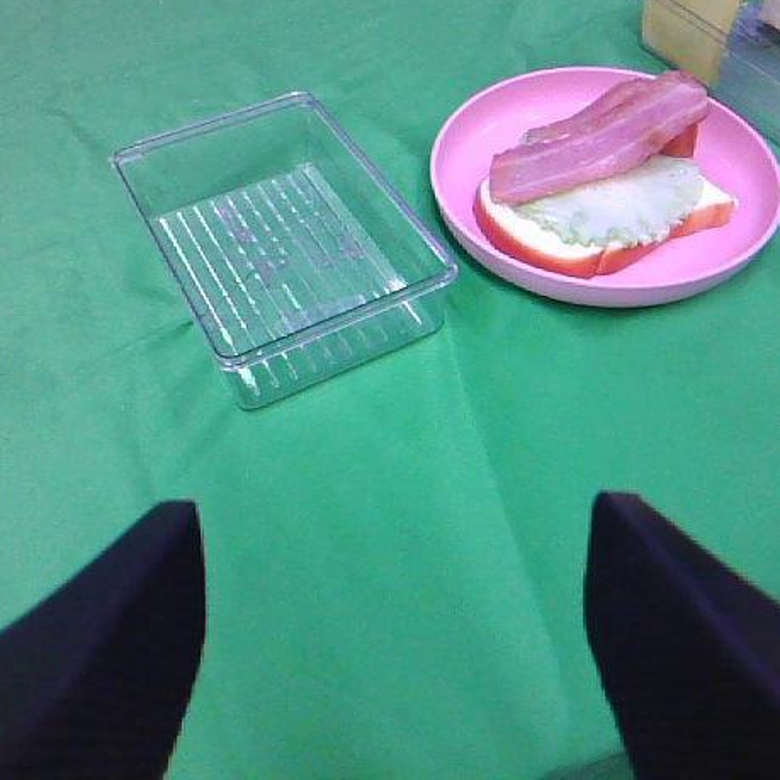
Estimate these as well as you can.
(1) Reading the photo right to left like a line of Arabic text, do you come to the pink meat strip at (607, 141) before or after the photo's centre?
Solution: Before.
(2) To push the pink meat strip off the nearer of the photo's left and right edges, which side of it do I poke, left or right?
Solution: Left.
